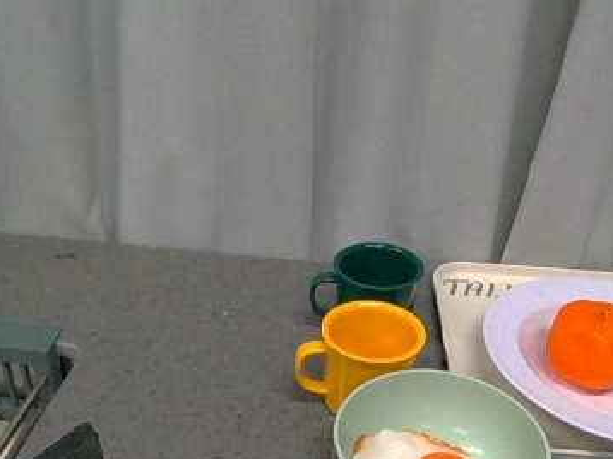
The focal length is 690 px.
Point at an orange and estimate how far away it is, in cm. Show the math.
Pixel: (596, 341)
Edge pixels: (581, 388), (609, 303)
Apparent size = sqrt((609 - 581)**2 + (388 - 303)**2) = 89 px
Real size ~ 7.1 cm
Depth = focal length * real size / apparent size = 690 * 7.1 / 89 = 55.0 cm
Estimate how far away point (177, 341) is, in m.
0.595
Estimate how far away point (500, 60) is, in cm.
58.9
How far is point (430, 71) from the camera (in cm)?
60.7
